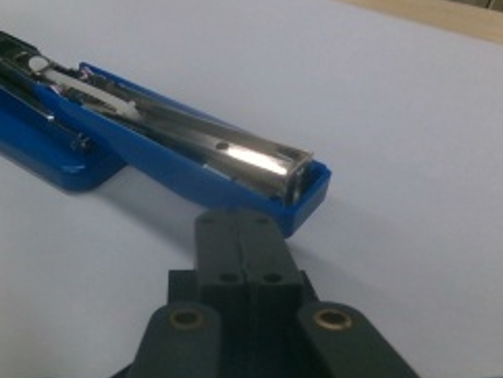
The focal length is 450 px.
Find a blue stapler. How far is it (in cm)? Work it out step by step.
Position in the image: (73, 121)
Edge pixels: (82, 190), (129, 81)
Apparent size = sqrt((129 - 82)^2 + (190 - 81)^2) = 119 px
True size ≈ 4.5 cm
Distance from the camera = focal length * true size / apparent size = 450 * 4.5 / 119 = 17.0 cm
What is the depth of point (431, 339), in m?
0.131
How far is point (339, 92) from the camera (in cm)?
22.1
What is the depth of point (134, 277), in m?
0.150
